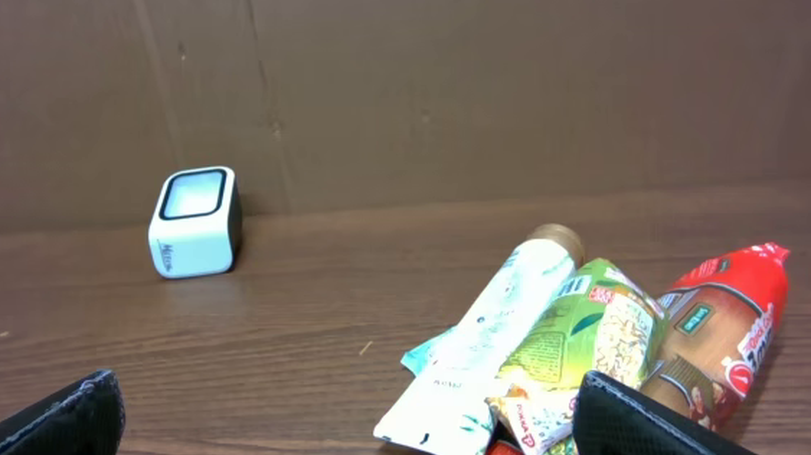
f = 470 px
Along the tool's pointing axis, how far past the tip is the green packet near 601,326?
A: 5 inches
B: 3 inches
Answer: A
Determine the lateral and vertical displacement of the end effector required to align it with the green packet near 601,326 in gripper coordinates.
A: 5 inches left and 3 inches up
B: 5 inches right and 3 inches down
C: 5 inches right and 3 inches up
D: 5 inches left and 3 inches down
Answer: B
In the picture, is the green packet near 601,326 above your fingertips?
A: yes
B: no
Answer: A
